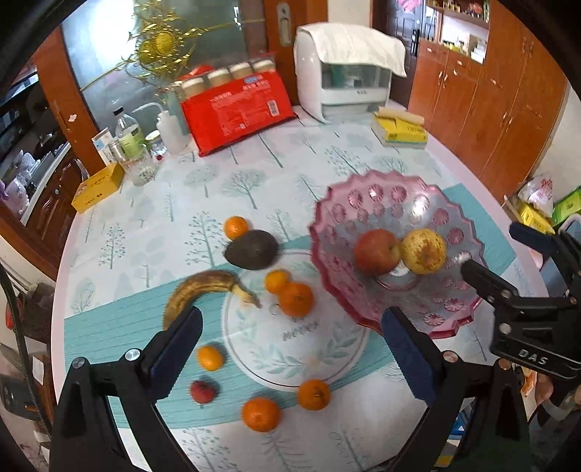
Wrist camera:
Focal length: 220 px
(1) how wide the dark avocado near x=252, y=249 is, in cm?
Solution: Roughly 7 cm
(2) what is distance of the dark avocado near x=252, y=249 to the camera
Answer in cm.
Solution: Roughly 29 cm
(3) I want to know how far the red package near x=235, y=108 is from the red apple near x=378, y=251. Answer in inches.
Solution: Roughly 18 in
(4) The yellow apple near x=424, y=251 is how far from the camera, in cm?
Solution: Roughly 27 cm
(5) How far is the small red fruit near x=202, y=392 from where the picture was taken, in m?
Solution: Roughly 0.21 m
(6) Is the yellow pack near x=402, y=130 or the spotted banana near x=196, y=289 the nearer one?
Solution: The spotted banana
